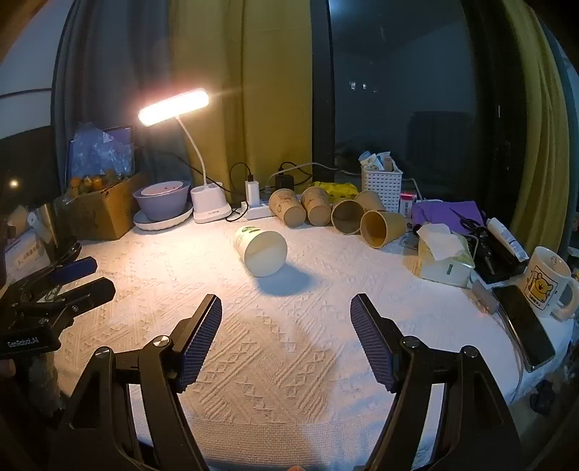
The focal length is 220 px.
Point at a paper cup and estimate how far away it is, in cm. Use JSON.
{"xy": [262, 250], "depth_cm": 32.3}
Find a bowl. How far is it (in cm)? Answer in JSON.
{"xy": [163, 207], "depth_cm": 48.3}
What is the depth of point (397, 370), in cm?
6.1
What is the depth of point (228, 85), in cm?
44.4
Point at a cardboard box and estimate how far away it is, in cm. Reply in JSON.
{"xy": [101, 215], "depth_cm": 39.9}
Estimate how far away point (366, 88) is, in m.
0.53
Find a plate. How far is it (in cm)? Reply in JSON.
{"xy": [139, 220], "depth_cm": 49.6}
